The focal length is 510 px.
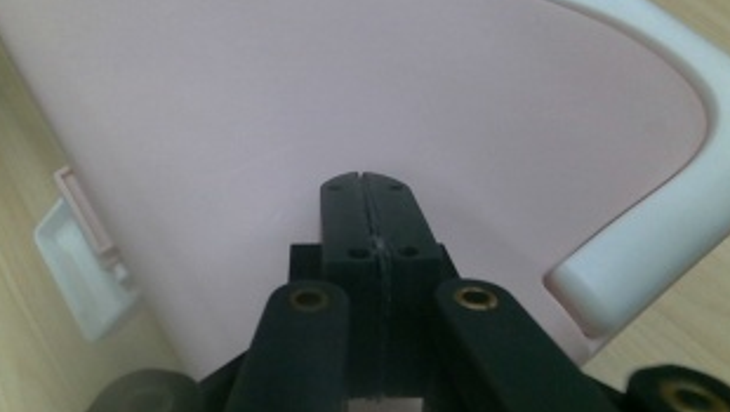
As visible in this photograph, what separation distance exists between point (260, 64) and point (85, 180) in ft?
0.16

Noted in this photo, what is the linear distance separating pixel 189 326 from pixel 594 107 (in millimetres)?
93

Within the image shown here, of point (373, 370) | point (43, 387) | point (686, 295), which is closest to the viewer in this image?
point (373, 370)

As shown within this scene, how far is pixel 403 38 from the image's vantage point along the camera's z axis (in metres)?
0.12

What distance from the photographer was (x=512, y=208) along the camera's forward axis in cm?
10.0

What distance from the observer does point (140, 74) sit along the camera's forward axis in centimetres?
11.8

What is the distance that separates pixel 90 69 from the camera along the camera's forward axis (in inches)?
4.62

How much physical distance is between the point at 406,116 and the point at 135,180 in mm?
59

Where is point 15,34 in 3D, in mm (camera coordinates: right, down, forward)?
(-99, -49, 134)

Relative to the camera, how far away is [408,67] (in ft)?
0.39

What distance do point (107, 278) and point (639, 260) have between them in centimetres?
14.4

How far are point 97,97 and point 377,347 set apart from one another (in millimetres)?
87

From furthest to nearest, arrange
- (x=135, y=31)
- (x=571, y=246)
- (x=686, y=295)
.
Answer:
(x=686, y=295), (x=135, y=31), (x=571, y=246)

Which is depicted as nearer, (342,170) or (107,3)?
(342,170)

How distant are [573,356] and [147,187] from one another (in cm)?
8.8

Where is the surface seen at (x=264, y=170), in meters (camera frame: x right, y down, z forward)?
(-0.021, -0.007, 0.105)

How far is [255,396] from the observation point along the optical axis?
0.174 ft

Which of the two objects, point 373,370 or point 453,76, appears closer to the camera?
point 373,370

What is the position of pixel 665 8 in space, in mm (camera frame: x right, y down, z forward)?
(192, -128, 343)

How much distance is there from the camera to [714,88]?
13.3cm

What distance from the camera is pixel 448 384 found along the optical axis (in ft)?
0.23

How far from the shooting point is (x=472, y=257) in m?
0.10

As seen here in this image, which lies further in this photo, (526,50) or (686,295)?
(686,295)
